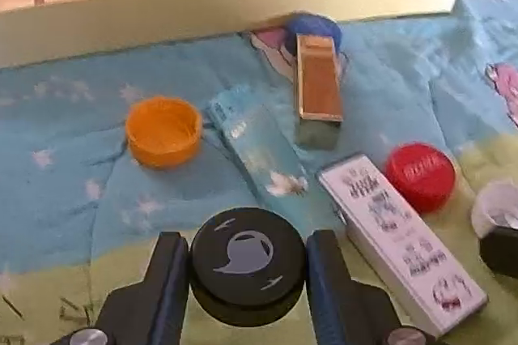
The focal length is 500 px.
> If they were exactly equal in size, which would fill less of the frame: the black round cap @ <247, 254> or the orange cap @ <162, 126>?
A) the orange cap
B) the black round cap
A
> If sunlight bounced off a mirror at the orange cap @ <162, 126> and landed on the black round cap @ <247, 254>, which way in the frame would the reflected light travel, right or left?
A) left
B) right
B
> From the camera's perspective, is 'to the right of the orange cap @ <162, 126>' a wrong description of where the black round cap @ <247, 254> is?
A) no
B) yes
A
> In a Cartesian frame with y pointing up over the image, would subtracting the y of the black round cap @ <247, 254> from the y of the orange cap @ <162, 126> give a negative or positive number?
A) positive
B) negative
A
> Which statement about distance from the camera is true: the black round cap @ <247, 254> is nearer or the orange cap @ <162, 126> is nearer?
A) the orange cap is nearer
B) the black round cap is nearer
B
